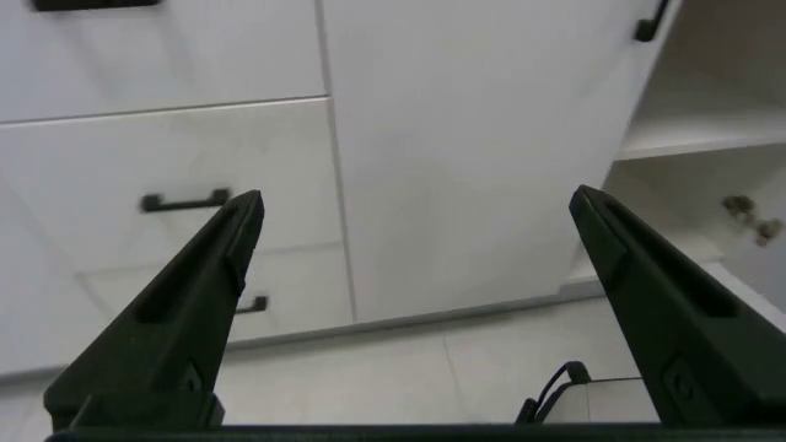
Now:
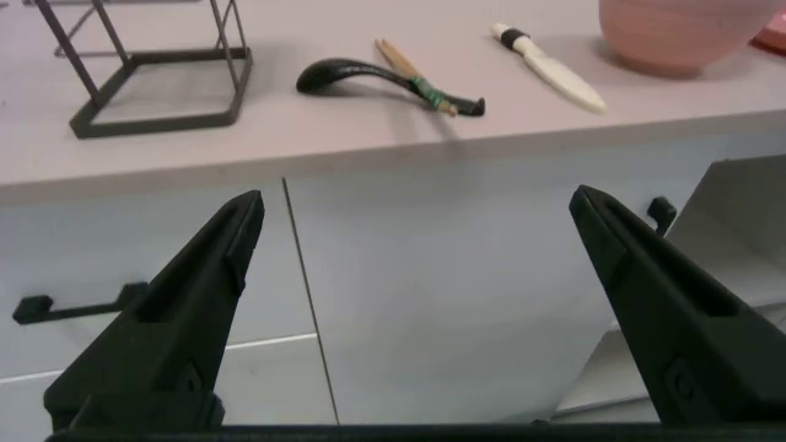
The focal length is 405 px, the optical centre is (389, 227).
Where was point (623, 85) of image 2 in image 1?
out of view
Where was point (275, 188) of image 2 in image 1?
out of view
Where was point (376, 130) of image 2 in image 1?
out of view
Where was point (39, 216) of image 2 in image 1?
out of view
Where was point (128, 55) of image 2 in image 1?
out of view
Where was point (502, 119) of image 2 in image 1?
out of view
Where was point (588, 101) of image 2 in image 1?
out of view
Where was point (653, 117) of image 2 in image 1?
out of view
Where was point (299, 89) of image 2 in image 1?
out of view
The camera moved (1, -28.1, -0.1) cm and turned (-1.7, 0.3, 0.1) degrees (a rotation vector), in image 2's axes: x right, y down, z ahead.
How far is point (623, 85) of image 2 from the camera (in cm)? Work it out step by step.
Same point in image 1: out of view, so can't triangulate
Depth ≈ 36.7 cm
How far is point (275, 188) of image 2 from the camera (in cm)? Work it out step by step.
Same point in image 1: out of view, so can't triangulate
Depth ≈ 30.7 cm
